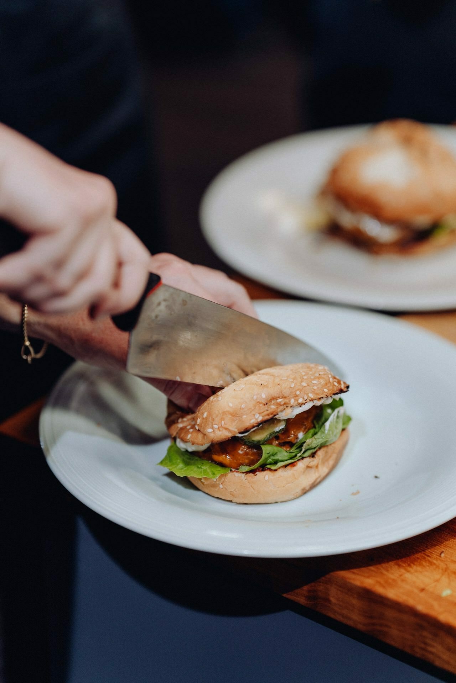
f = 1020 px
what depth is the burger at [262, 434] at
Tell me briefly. 640mm from the camera.
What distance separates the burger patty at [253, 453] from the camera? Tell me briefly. About 640mm from the camera.
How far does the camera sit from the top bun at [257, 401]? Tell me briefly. Depth: 624mm.
